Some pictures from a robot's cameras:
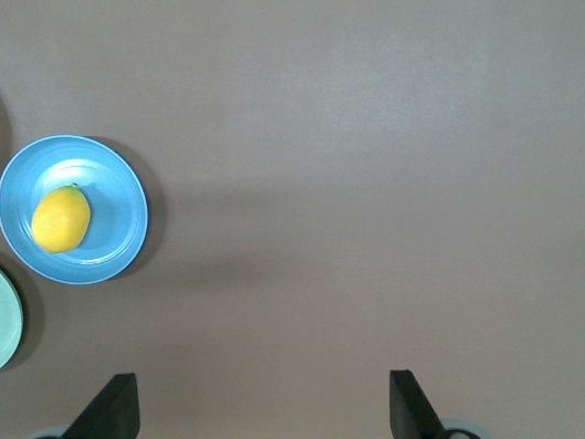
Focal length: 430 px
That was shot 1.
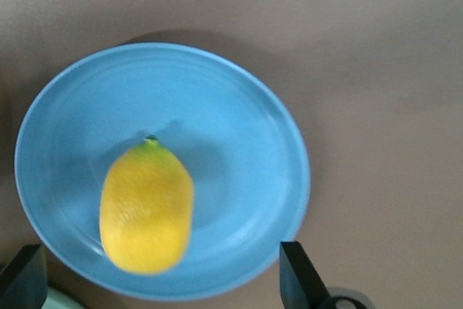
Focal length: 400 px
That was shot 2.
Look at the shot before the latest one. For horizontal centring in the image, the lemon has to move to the right.
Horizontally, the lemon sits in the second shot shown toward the left.
